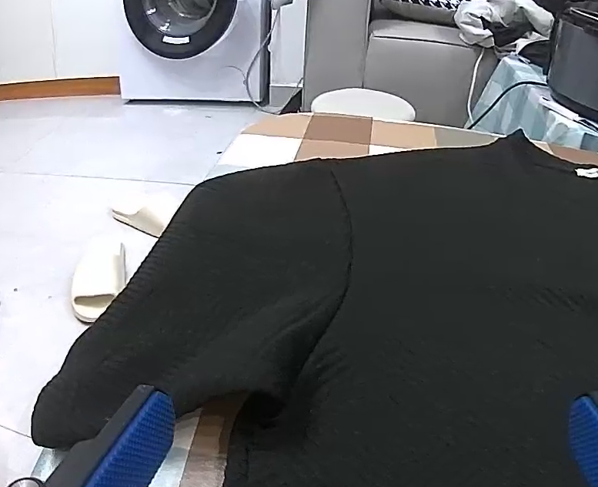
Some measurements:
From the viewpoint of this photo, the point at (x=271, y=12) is 170.4 cm away.
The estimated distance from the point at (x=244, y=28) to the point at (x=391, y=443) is 179.2 cm.
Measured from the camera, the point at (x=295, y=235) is 30.4 cm away.
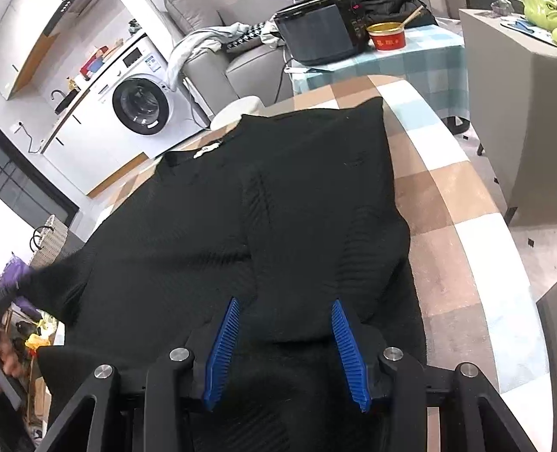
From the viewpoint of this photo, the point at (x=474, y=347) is 12.4 cm away.
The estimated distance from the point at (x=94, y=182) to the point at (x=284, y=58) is 243.7 cm.
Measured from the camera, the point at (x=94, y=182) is 243.3 cm away.
